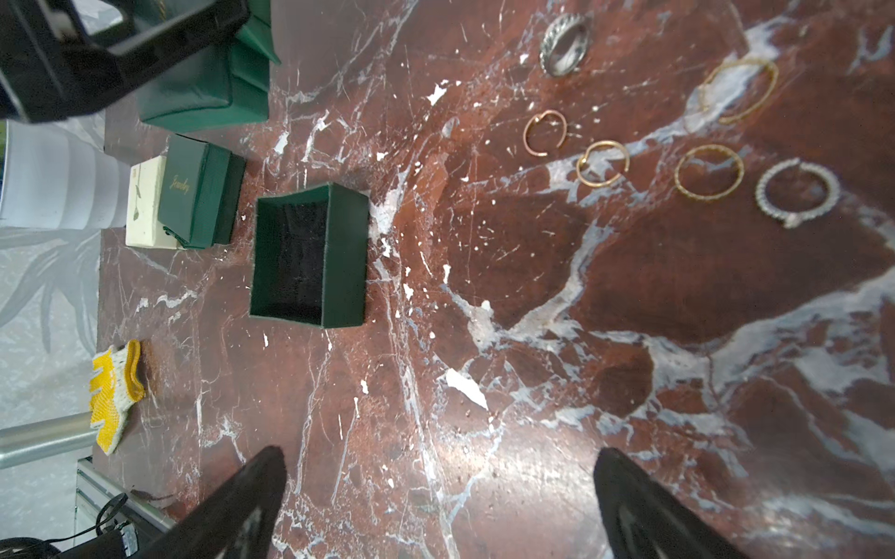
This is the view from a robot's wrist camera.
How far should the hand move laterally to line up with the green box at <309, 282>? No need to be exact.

9 cm left

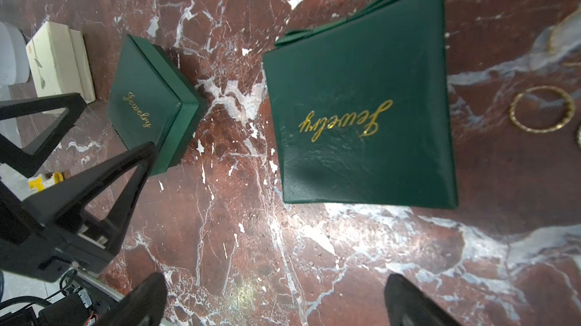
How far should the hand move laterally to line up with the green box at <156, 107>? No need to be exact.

10 cm left

